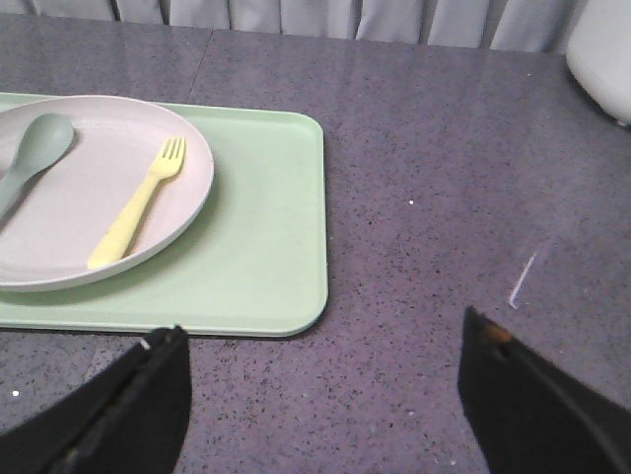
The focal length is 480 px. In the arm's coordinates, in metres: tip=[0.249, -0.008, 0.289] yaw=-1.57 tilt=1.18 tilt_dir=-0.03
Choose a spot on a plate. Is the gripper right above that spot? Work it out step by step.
Plate: at (79, 211)
Going straight down, the gripper lands: below the image
Offset right in the image ≈ -0.181 m
Offset up in the image ≈ 0.228 m
Image right, in the arm's axes = (cos(yaw), sin(yaw)) = (cos(-1.57), sin(-1.57)) = (0.001, -1.000)
Image up, in the arm's axes = (-sin(yaw), cos(yaw)) = (1.000, 0.001)
Move = offset right · image right + offset up · image up = -0.181 · (0.001, -1.000) + 0.228 · (1.000, 0.001) = (0.228, 0.181) m
New position = tip + move = (0.249, -0.008) + (0.228, 0.181) = (0.477, 0.173) m
Length of the move = √(0.228² + 0.181²) = 0.291 m
Lined up (within 0.02 m)? 0.291 ≥ 0.02, so no
